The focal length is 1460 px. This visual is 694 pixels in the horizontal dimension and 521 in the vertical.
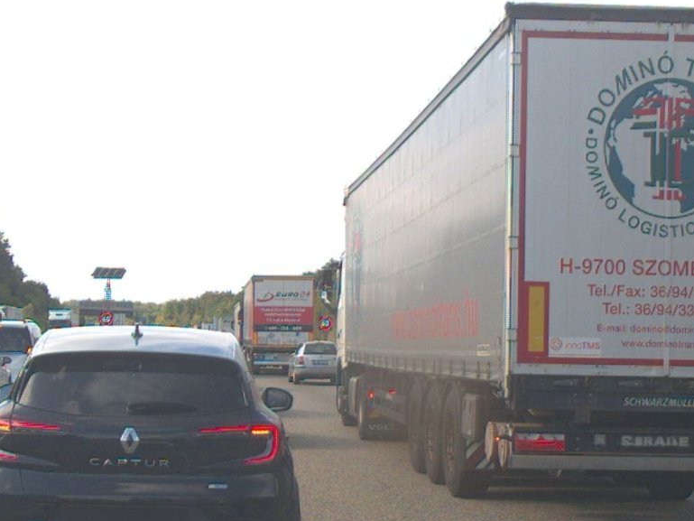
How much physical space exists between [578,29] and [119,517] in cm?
617

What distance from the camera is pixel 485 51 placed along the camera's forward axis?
1309 centimetres

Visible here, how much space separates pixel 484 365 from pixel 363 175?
10.9 metres

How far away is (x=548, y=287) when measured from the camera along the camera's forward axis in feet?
37.5

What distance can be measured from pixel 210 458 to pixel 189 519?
0.99 ft

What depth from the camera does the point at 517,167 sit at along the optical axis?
11.5 m

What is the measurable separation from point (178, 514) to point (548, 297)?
5060 millimetres

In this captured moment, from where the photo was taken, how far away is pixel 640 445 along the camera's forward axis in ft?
38.6

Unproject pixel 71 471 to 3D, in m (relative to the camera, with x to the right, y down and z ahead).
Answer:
(-1.34, 0.98, 6.99)

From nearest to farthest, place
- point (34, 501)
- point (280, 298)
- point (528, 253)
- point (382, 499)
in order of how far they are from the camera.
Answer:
point (34, 501)
point (528, 253)
point (382, 499)
point (280, 298)

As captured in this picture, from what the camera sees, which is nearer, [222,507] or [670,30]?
[222,507]

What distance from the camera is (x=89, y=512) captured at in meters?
7.02

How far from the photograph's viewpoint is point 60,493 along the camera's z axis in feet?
23.1

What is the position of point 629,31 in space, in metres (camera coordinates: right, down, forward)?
(2.19, -1.69, 11.58)

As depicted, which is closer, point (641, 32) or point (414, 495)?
point (641, 32)

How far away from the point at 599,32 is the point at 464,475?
180 inches

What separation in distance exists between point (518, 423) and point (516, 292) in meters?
1.55

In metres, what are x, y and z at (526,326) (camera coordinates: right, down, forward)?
(1.36, 0.48, 11.17)

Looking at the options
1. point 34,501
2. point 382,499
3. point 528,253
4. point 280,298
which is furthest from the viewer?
point 280,298

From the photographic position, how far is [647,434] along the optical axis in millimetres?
11694

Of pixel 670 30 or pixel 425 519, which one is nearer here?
pixel 670 30

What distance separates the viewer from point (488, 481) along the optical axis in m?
14.0

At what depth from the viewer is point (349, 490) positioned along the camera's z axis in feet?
48.0
